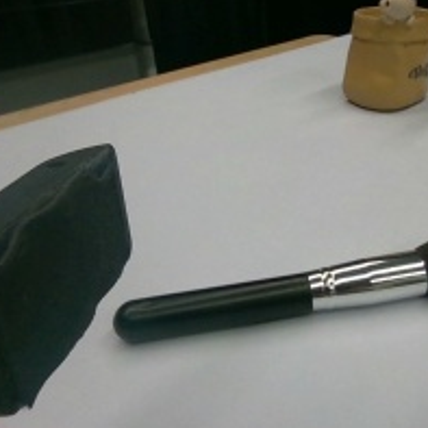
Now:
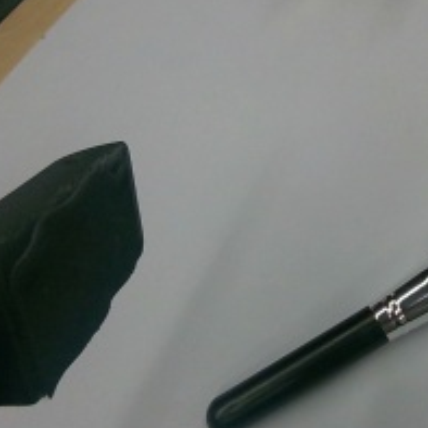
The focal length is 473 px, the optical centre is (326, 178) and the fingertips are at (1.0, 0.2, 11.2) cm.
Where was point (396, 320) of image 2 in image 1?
[326, 287]
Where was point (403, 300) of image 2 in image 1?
[338, 273]
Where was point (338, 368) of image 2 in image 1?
[257, 311]
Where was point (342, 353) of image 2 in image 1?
[266, 297]
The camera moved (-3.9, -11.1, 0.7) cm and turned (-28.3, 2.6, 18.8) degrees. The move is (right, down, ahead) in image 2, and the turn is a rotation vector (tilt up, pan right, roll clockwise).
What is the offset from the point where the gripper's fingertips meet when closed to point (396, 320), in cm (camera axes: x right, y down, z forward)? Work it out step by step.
In image 1: (326, 287)
Lens distortion: small
Corrected for the turn = (326, 287) rotated by (28.3, -2.6, -18.8) degrees = (301, 50)
Disparity in y = 50 - 320 = -270 px
Pixels from centre = 50 - 178 = -128 px
Depth = (focal length * move down - pixels from centre * move ahead) / disparity = (473 * (-11.1) - (-128) * 0.7) / (-270) = (-5250.3 - (-89.6)) / (-270) = -5160.7 / (-270) = 19.1 cm
Right of the camera = (x - centre x) * depth / focal length = (396 - 326) * 19.1 / 473 = 2.8 cm
Down from the camera = (y - centre y) * depth / focal length = (320 - 178) * 19.1 / 473 = 5.7 cm
From the fingertips = (right, down, depth) - fingertips = (2.8, 5.7, 19.1) - (1.0, 0.2, 11.2) = (1.8, 5.5, 7.9) cm
Between the fingers? no
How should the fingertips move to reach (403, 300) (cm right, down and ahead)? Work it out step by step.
In image 1: (338, 273)
Lens distortion: small
Corrected for the turn = (338, 273) rotated by (28.3, -2.6, -18.8) degrees = (308, 33)
Disparity in y = 33 - 300 = -267 px
Pixels from centre = 33 - 178 = -145 px
Depth = (focal length * move down - pixels from centre * move ahead) / disparity = (473 * (-11.1) - (-145) * 0.7) / (-267) = (-5250.3 - (-101.5)) / (-267) = -5148.8 / (-267) = 19.3 cm
Right of the camera = (x - centre x) * depth / focal length = (403 - 326) * 19.3 / 473 = 3.1 cm
Down from the camera = (y - centre y) * depth / focal length = (300 - 178) * 19.3 / 473 = 5.0 cm
From the fingertips = (right, down, depth) - fingertips = (3.1, 5.0, 19.3) - (1.0, 0.2, 11.2) = (2.1, 4.8, 8.1) cm
Between the fingers? no
